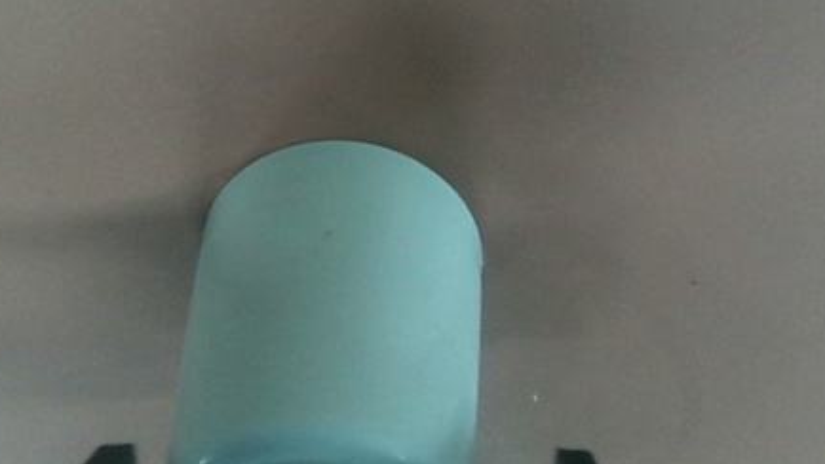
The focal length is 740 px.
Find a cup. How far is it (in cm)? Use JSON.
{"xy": [331, 350], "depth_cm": 13.8}
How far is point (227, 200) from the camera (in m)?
0.186
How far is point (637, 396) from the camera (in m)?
0.231
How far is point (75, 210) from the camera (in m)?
0.192
